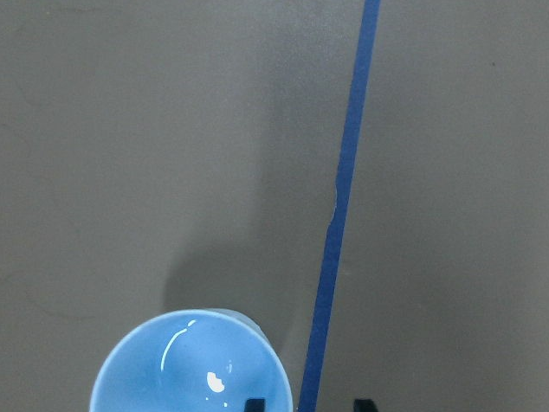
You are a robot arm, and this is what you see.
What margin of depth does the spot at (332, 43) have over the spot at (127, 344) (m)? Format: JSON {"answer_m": 0.101}
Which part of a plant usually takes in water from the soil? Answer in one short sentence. The roots usually take in water from the soil.
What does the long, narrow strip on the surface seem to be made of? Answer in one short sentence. It seems to be made of adhesive tape.
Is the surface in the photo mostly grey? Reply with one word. Yes
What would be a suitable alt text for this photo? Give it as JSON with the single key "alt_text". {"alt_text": "A glossy light blue cup beside a dark blue line on a grey surface"}
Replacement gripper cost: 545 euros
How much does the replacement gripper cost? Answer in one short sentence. The replacement gripper costs 545 euros.
